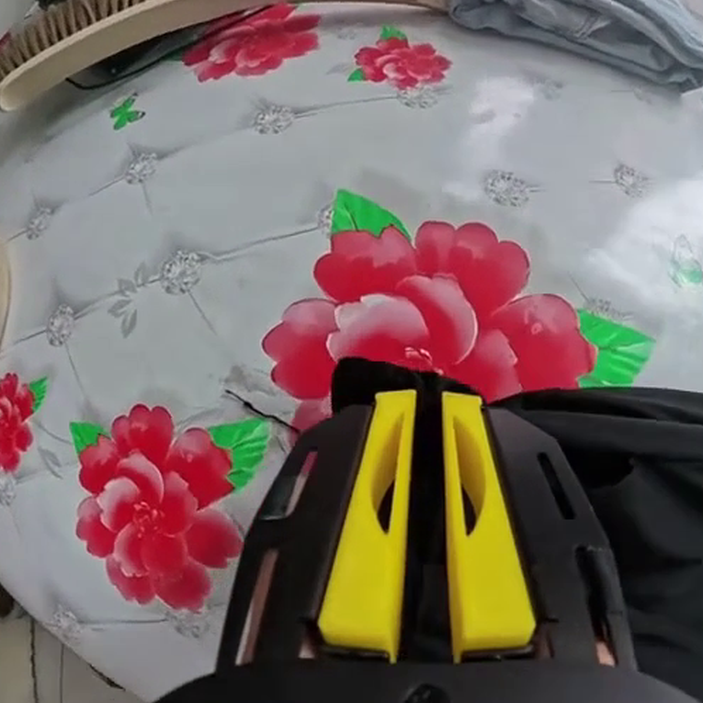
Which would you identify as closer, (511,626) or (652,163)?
(511,626)

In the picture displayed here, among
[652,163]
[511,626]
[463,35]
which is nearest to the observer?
[511,626]

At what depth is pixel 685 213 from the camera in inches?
9.33

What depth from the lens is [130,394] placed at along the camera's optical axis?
0.806ft

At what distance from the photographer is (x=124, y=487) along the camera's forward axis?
23.0 cm

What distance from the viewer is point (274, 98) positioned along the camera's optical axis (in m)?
0.291

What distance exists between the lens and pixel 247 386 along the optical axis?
0.237 meters

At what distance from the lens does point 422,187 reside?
0.256m

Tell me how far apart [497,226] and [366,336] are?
0.114 meters

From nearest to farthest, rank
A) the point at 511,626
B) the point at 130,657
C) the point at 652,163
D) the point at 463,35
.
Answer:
the point at 511,626, the point at 130,657, the point at 652,163, the point at 463,35

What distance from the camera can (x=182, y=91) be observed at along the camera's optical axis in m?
0.308

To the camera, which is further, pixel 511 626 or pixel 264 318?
pixel 264 318

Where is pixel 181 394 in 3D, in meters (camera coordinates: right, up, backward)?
(-0.108, -0.025, -0.241)

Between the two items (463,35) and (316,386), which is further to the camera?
(463,35)

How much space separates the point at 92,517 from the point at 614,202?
432mm

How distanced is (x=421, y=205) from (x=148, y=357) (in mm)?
204

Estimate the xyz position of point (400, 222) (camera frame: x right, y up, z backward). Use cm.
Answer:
(2.9, 8.4, -25.1)

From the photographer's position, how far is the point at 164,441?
9.28 inches

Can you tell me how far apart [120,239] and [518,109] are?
1.057ft

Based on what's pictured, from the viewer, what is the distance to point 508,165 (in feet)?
0.840

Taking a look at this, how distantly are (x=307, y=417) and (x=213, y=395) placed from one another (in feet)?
0.199

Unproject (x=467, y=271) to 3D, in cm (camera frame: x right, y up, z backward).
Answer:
(7.1, 5.1, -23.8)

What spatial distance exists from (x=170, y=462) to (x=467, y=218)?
245 mm
